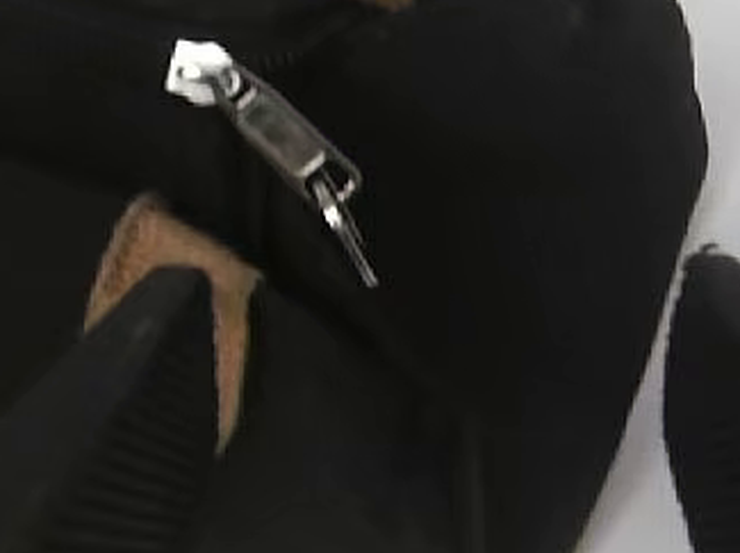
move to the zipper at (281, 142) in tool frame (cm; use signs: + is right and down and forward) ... -2.4, 0.0, 5.4
